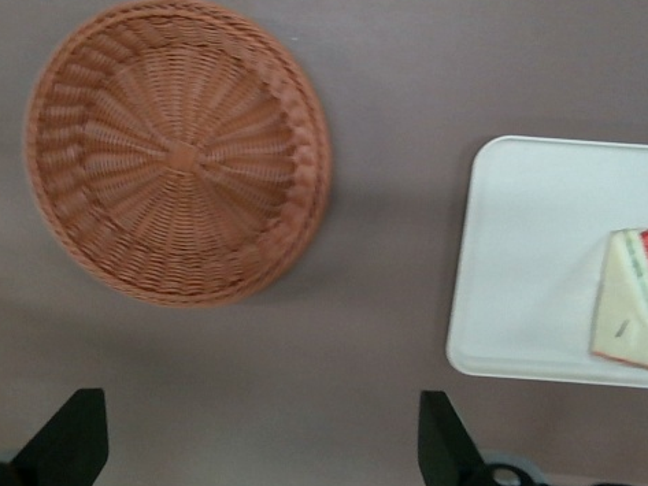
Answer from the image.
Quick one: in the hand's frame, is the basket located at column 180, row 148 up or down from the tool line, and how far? 6.9 centimeters up.
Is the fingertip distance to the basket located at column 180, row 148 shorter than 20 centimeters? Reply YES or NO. NO.
